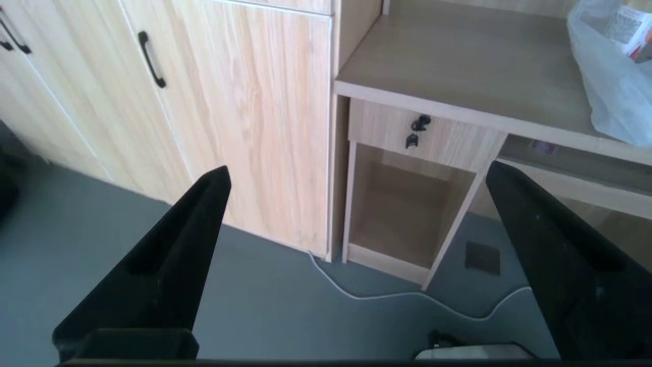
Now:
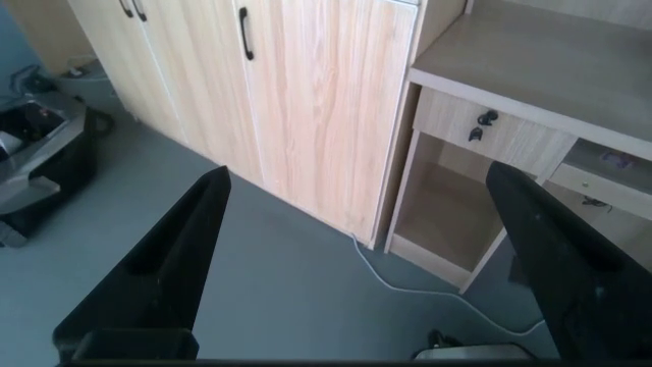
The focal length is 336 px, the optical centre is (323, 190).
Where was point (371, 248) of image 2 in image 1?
[329, 260]
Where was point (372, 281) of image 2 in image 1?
[335, 296]
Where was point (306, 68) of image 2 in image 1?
[225, 91]
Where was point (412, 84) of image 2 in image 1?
[339, 96]
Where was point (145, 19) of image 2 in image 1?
[29, 52]
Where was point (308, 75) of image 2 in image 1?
[229, 98]
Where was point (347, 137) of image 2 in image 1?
[283, 156]
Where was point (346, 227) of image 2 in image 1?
[300, 245]
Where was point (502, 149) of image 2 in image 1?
[440, 151]
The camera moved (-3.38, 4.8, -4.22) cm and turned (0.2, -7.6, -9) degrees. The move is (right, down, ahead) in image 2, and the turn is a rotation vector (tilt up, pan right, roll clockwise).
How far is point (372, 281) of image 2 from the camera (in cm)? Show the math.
Same point in image 1: (335, 296)
Lens distortion: small
With the camera's turn undone = (335, 296) rotated by (-0.2, 7.6, 9) degrees = (363, 302)
Parallax in y = 302 − 281 = 21 px
Pixels from centre = 302 − 190 = 112 px
Depth = (focal length × move down − pixels from centre × move ahead) ÷ parallax = (336 × 4.8 − 112 × (-4.22)) ÷ 21 = (1612.8 − (-472.64)) ÷ 21 = 2085.44 ÷ 21 = 99.3 cm
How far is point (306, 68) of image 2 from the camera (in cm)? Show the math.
Same point in image 1: (225, 91)
Lens distortion: small
With the camera's turn undone = (225, 91) rotated by (-0.2, 7.6, 9) degrees = (288, 85)
Parallax in x = 288 − 306 = -18 px
Pixels from centre = 288 − 323 = -35 px
Depth = (focal length × move right − pixels from centre × move ahead) ÷ parallax = (336 × (-3.38) − (-35) × (-4.22)) ÷ (-18) = (-1135.68 − 147.7) ÷ (-18) = -1283.38 ÷ (-18) = 71.3 cm
